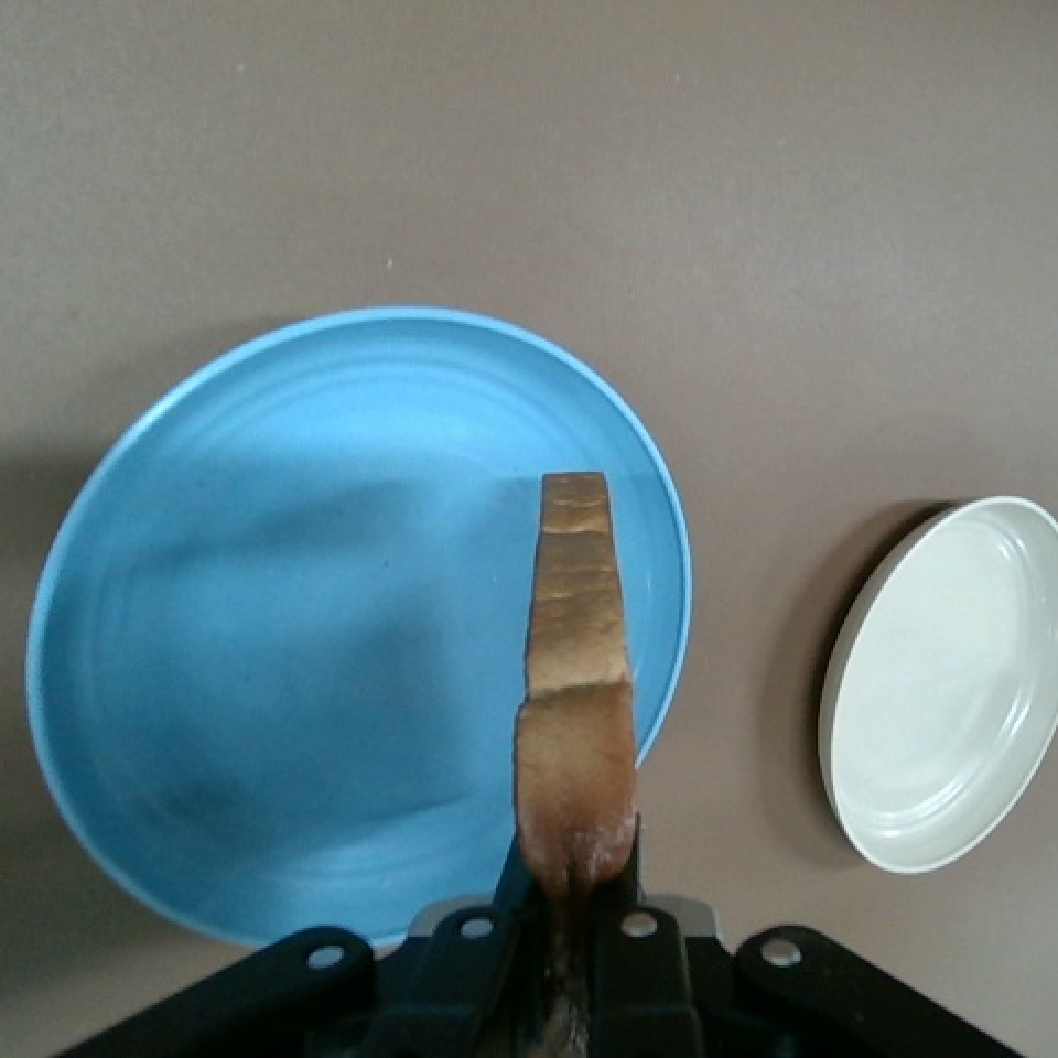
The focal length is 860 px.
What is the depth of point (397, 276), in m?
0.26
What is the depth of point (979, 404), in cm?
43.0
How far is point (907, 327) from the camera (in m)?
0.39
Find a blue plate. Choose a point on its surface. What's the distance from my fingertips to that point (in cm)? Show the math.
Where the fingertips would meet: pixel (577, 861), depth: about 16.4 cm
Blue plate: pixel (278, 644), depth: about 25.3 cm
Forward = object depth - fingertip depth = 25.3 - 16.4 = 8.9 cm
Right of the fingertips: about -9.4 cm
Down from the fingertips: about -3.1 cm
Total distance = sqrt(forward^2 + right^2 + down^2) = sqrt(8.9^2 + (-9.4)^2 + (-3.1)^2) = 13.3 cm
